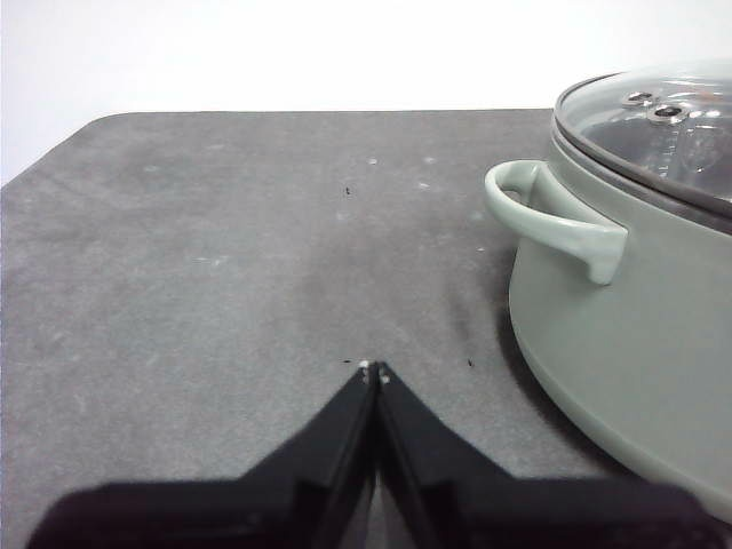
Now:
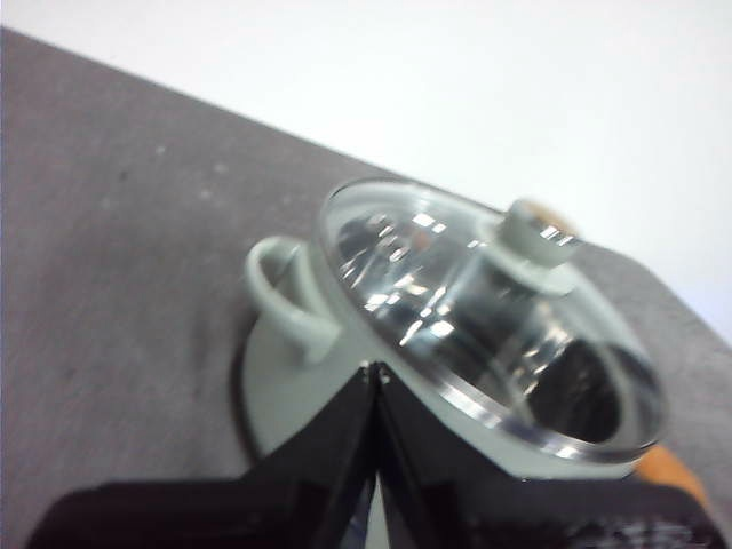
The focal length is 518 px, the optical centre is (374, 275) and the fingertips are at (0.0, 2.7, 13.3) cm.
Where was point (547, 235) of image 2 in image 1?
out of view
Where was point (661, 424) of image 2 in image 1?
out of view
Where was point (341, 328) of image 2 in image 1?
[629, 229]
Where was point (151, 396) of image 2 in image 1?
[426, 372]
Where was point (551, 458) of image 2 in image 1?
out of view
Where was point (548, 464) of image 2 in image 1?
out of view
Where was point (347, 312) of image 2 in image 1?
[632, 204]
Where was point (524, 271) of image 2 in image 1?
out of view
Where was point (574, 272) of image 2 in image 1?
out of view
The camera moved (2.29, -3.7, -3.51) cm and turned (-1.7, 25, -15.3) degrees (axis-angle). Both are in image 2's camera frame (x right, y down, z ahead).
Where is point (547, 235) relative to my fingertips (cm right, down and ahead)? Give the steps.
Match in image 1: out of view, so can't triangulate
Depth by eye ~ 28.3 cm
Right of the camera = (x - centre x) * depth / focal length = (547 - 374) * 28.3 / 518 = 9.5 cm
Down from the camera = (y - centre y) * depth / focal length = (235 - 275) * 28.3 / 518 = -2.2 cm
From the fingertips = (right, down, depth) - fingertips = (9.5, -2.2, 28.3) - (0.0, 2.7, 13.3) = (9.5, -4.9, 15.0) cm
Between the fingers? no
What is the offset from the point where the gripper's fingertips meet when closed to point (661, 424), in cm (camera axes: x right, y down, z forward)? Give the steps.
Match in image 1: out of view, so can't triangulate
Depth by eye ~ 29.3 cm
Right of the camera = (x - centre x) * depth / focal length = (661 - 374) * 29.3 / 518 = 16.2 cm
Down from the camera = (y - centre y) * depth / focal length = (424 - 275) * 29.3 / 518 = 8.4 cm
From the fingertips = (right, down, depth) - fingertips = (16.2, 8.4, 29.3) - (0.0, 2.7, 13.3) = (16.2, 5.7, 16.0) cm
Between the fingers? no
